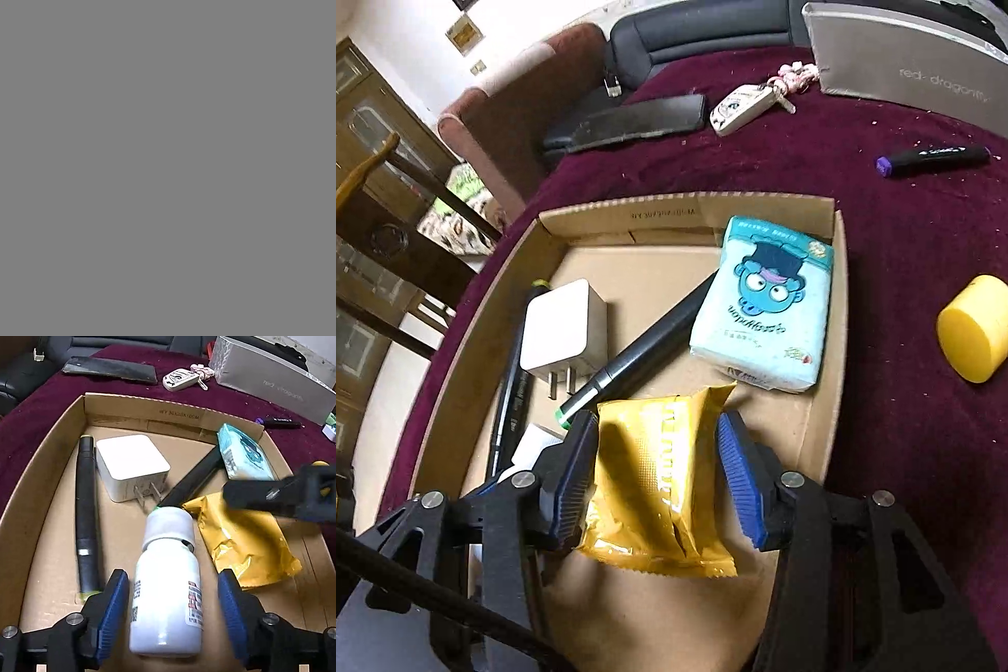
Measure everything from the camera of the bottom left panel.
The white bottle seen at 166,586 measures 0.032 m across.
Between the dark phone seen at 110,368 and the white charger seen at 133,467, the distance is 0.262 m.
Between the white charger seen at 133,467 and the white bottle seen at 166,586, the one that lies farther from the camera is the white charger.
